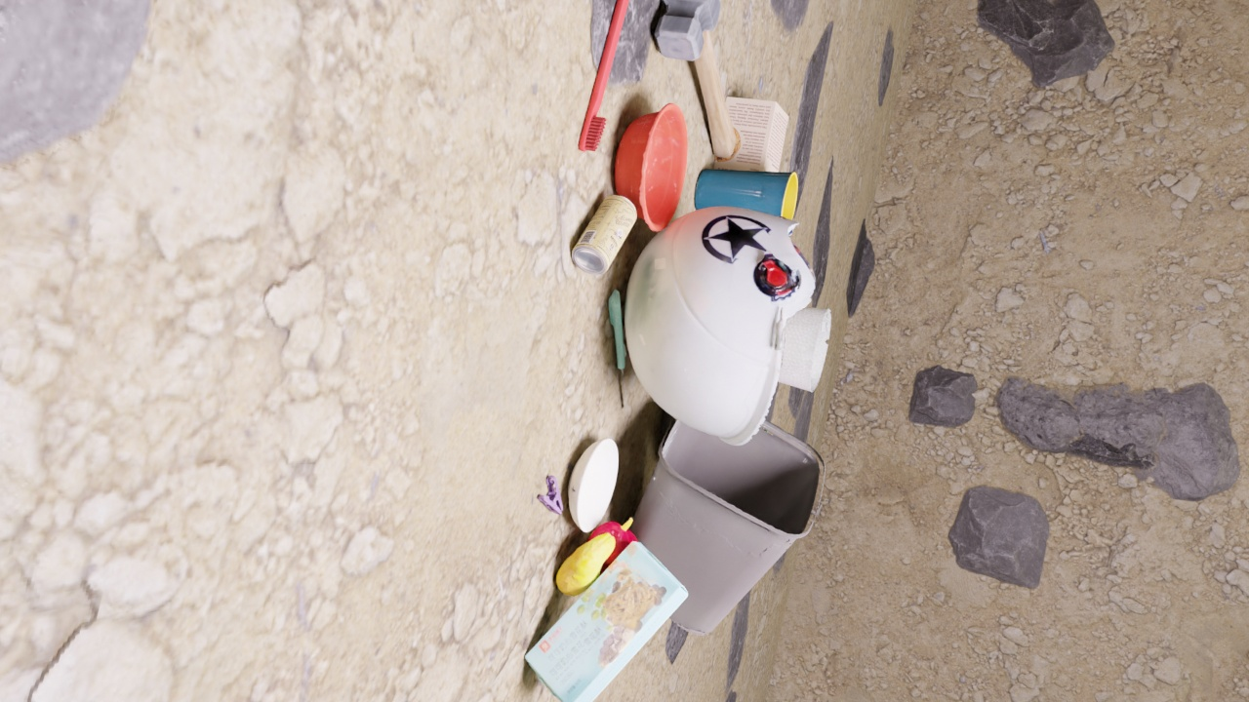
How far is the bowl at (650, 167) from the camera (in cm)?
92.7
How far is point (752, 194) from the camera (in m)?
1.135
